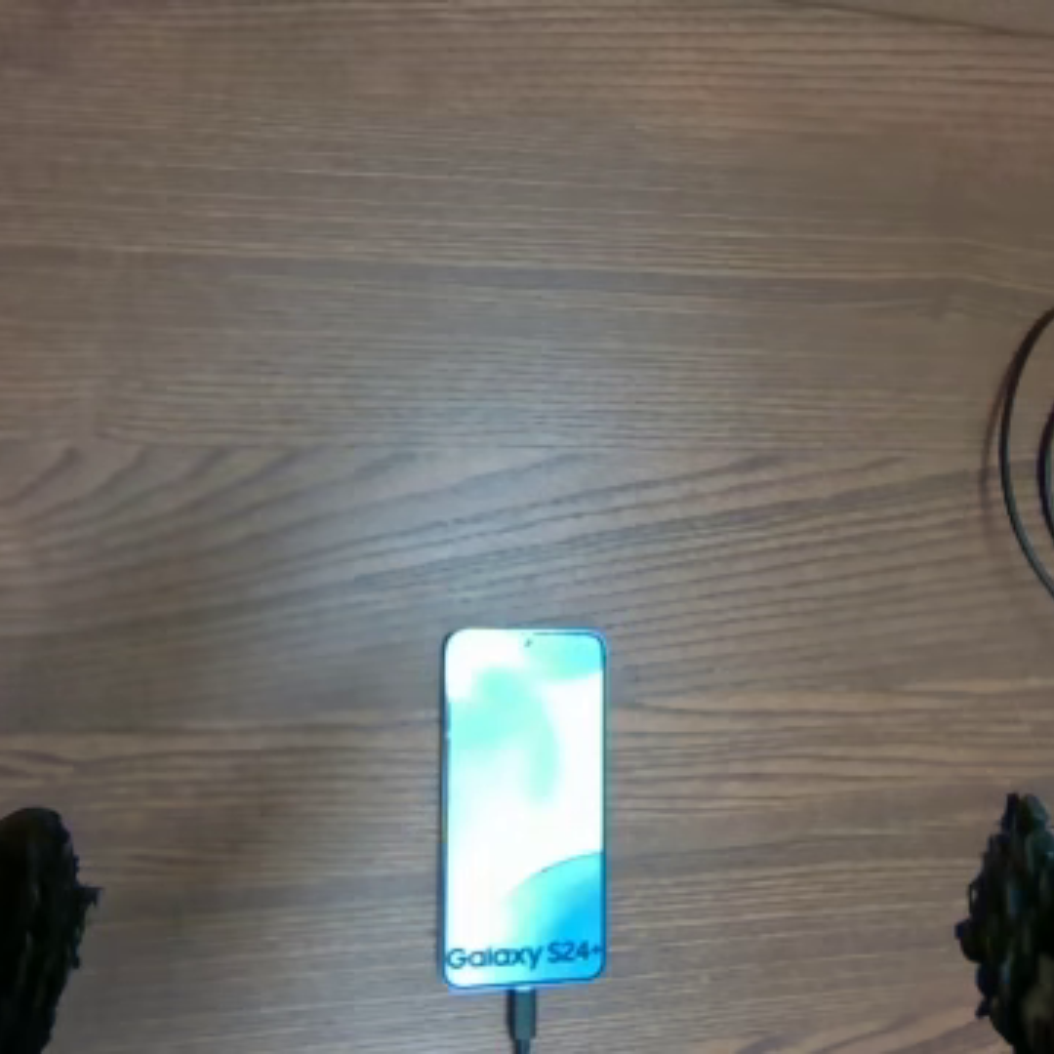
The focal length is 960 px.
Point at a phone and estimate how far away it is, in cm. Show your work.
Position in the image: (525, 674)
Edge pixels: (522, 630), (522, 985)
Apparent size = 985 − 630 = 355 px
Actual size ≈ 15.7 cm
Distance = focal length × actual size / apparent size = 960 × 15.7 / 355 = 42.5 cm
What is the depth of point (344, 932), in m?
0.415
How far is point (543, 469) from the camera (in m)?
0.460
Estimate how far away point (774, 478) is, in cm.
48.8
